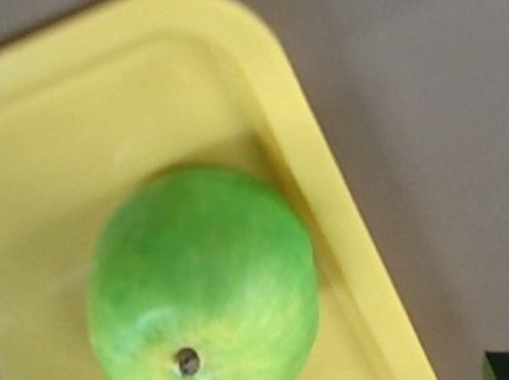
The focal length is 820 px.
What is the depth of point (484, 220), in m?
0.33
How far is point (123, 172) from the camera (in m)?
0.30
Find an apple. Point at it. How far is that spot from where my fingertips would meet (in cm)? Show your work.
Where the fingertips would meet: at (242, 370), depth ~ 16.4 cm
Apple: at (203, 290), depth ~ 24.9 cm
Ahead = object depth - fingertip depth = 24.9 - 16.4 = 8.5 cm
Right of the fingertips ~ -1.7 cm
Down from the fingertips ~ 0.6 cm
Total distance = sqrt(ahead**2 + right**2 + down**2) = sqrt(8.5**2 + (-1.7)**2 + 0.6**2) = 8.7 cm
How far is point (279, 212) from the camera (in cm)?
27.7
